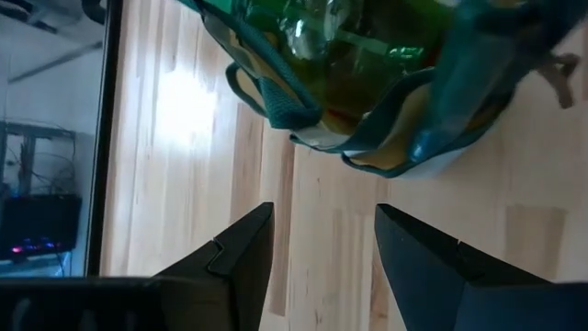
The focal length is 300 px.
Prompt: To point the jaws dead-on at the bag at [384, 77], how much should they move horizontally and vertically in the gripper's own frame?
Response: Right: 4 centimetres, up: 5 centimetres.

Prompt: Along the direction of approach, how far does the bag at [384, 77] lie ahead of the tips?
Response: 7 centimetres.

